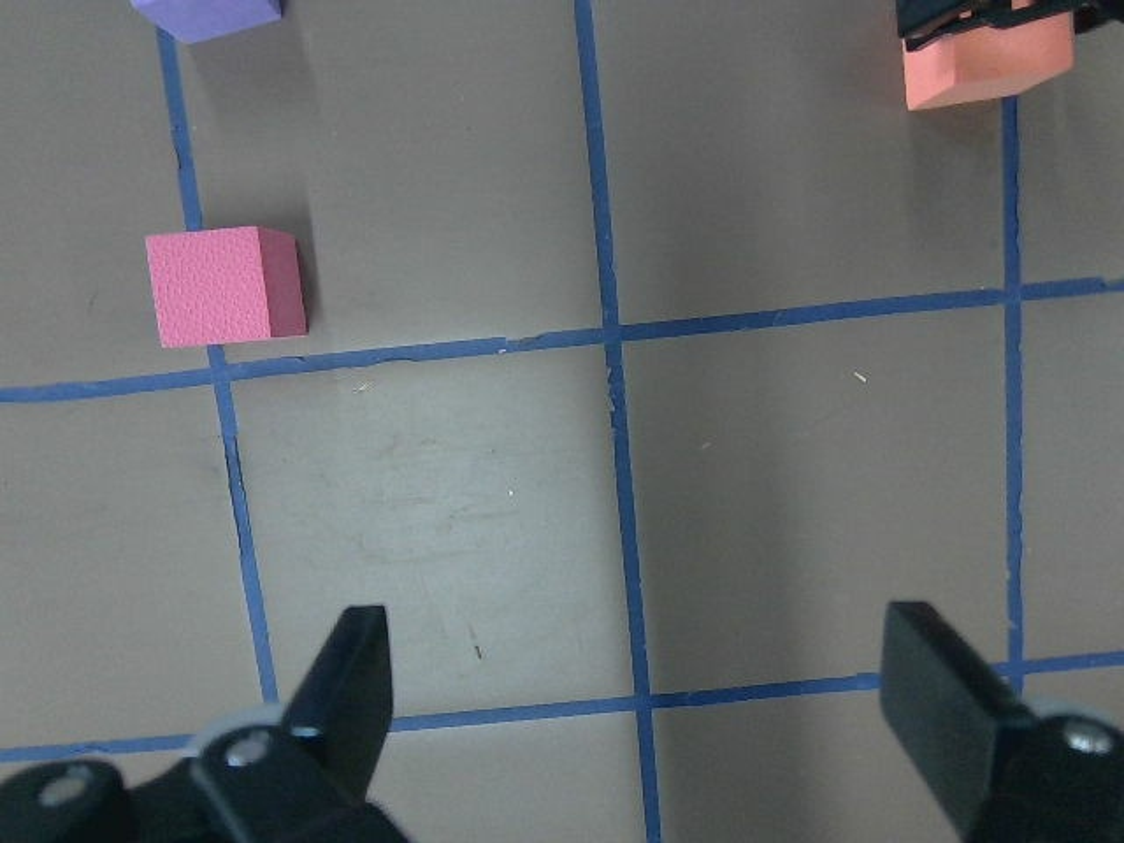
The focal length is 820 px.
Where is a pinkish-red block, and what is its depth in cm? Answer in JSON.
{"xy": [223, 281], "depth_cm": 43.3}
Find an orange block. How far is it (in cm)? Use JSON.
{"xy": [986, 62], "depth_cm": 41.1}
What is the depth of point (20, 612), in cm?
52.7
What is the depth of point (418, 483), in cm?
51.1
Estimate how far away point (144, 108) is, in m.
0.477
